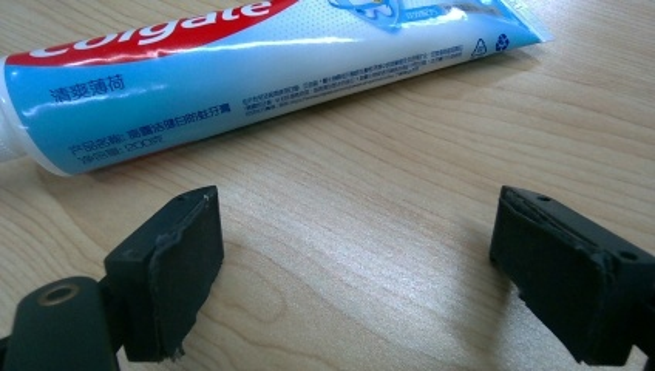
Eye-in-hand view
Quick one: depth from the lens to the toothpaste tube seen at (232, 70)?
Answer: About 4.0 inches
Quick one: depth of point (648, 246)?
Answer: About 4.1 inches
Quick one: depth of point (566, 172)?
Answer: About 4.6 inches
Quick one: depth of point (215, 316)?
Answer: About 3.7 inches
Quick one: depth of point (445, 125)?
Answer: About 5.0 inches
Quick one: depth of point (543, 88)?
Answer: About 5.3 inches
